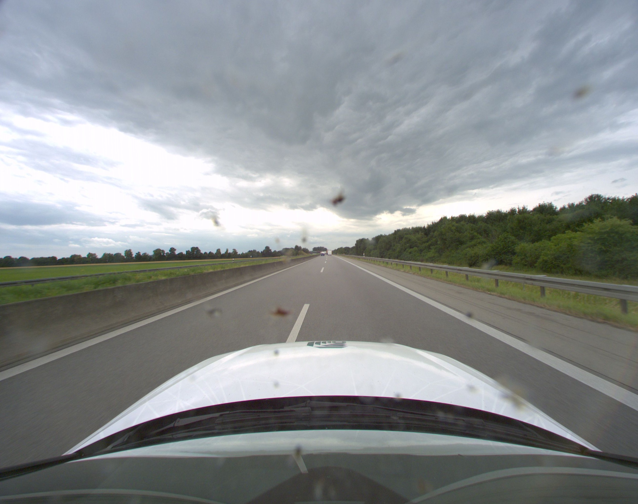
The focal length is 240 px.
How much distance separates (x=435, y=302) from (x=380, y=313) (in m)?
2.22

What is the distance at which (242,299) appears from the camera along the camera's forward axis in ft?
26.5

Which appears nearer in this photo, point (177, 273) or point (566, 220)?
point (177, 273)

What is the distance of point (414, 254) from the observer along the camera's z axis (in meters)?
74.4

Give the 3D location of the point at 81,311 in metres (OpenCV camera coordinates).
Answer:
(-4.70, 1.18, 4.64)

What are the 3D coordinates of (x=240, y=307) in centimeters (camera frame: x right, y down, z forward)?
(-234, 159, 674)

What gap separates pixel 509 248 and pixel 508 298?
119 feet

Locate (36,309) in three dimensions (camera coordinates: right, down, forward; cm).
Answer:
(-473, 96, 394)

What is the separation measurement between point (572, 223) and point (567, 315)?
193 feet

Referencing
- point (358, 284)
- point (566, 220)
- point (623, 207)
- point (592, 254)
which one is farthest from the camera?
point (566, 220)

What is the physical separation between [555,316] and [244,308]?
7.48m

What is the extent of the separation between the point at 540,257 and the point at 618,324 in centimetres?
3298

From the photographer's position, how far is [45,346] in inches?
153

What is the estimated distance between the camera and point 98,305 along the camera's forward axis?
5010 millimetres

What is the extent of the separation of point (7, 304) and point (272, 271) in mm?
15781

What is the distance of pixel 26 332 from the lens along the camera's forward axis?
3771 millimetres

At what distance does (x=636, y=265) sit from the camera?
1971 centimetres

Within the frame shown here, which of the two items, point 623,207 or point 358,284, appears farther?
point 623,207

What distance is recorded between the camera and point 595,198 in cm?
6941

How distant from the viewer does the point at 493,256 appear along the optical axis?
1503 inches

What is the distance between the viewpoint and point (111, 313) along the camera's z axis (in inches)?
204

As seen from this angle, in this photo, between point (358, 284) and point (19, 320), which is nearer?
point (19, 320)

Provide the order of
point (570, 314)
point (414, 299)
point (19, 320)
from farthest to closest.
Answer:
point (414, 299) → point (570, 314) → point (19, 320)
